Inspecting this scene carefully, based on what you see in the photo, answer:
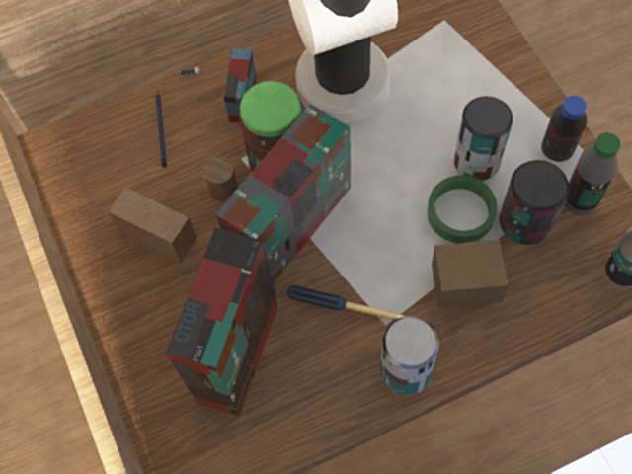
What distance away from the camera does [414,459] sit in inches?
75.19

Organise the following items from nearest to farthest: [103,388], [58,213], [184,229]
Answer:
[103,388]
[184,229]
[58,213]

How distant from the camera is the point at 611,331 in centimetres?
201.1

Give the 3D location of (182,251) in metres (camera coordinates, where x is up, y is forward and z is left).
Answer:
(-0.019, 1.228, 0.182)

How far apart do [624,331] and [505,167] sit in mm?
891

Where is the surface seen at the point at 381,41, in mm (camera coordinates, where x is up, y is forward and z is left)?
(299, 1386, -101)

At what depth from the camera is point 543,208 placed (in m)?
1.135

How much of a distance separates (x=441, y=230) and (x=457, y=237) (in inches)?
0.91

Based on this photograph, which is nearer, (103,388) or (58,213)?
(103,388)

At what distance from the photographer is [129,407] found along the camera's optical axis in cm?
116.1

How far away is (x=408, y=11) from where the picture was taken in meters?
1.408

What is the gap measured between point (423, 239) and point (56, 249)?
502mm

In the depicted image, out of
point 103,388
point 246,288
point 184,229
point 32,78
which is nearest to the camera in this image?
point 246,288

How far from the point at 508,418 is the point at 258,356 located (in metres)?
0.942

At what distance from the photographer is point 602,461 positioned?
56.2 cm

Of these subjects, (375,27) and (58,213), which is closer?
(375,27)

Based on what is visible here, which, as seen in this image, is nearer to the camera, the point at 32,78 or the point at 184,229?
the point at 184,229

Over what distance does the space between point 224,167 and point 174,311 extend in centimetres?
20.7

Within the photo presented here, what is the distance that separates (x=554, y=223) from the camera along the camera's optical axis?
3.937 ft

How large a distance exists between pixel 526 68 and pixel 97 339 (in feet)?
2.413

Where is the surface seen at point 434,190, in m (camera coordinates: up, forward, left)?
(0.065, 1.247, -0.162)

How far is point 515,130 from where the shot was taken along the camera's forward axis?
130.9 centimetres

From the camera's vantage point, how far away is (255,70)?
1347mm
